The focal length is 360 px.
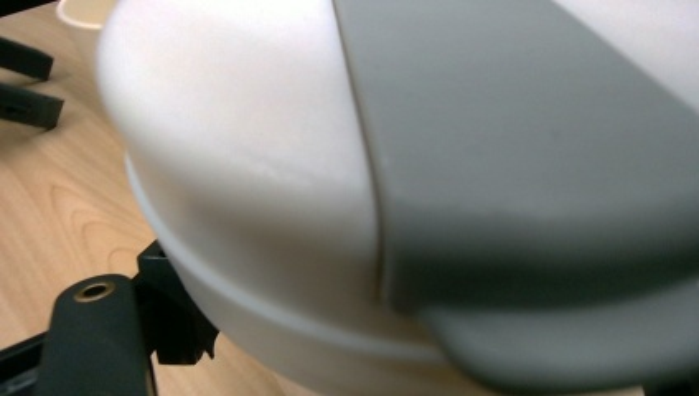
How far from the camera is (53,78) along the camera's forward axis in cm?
30.7

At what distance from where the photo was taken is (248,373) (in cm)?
14.9

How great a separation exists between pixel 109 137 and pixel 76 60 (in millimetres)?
138

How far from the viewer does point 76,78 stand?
30.6cm

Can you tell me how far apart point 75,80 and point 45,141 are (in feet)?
0.271

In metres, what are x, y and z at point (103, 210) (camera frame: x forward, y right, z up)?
(0.209, -0.145, -0.007)

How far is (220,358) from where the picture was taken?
15.3cm

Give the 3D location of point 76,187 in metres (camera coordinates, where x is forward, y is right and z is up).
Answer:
(0.222, -0.170, 0.007)

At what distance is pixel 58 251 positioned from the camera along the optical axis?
19.1 centimetres

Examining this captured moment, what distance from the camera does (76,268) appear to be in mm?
184

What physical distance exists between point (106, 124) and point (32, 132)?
52mm

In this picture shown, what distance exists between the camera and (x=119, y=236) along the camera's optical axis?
197 millimetres

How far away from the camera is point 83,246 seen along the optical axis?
0.193 m

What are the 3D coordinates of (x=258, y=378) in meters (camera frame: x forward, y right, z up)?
(0.148, -0.038, -0.075)

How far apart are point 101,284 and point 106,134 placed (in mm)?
232

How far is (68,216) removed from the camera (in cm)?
20.7
